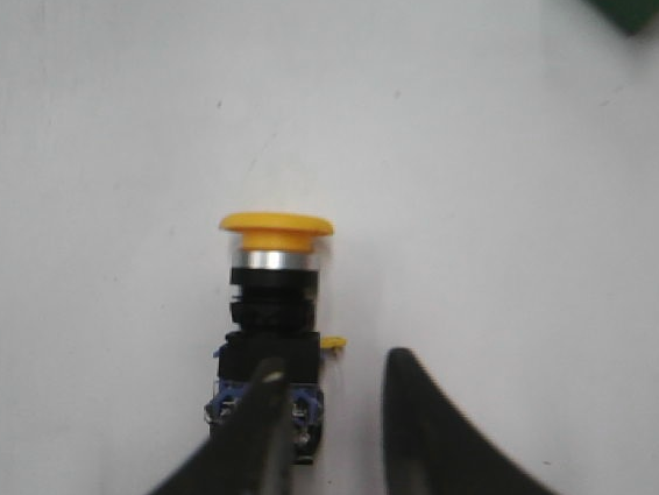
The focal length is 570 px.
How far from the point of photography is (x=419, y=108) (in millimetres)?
214

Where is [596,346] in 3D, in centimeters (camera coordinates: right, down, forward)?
(9.5, 3.5, 20.4)

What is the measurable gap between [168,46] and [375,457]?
0.17 m

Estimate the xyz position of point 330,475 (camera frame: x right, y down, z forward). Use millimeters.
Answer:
(0, 78, 199)

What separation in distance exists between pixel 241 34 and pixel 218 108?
0.099ft

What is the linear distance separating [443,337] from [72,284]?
0.13m

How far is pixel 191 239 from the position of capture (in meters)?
0.21

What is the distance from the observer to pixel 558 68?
21.5 centimetres

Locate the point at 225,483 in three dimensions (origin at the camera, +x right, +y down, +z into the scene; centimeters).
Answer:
(-1.3, 2.9, 7.2)

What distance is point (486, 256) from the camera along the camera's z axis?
0.21 m

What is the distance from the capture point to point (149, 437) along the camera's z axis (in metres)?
0.20

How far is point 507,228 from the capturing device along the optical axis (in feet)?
0.68

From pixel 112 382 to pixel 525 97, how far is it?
7.12 inches

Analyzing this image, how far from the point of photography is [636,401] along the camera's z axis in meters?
0.20

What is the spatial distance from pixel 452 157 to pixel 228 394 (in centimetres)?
11.6

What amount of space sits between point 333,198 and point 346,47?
5.8cm

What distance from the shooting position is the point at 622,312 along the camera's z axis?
0.21 m

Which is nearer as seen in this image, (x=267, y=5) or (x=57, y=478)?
(x=57, y=478)

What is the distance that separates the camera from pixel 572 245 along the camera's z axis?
0.681 ft
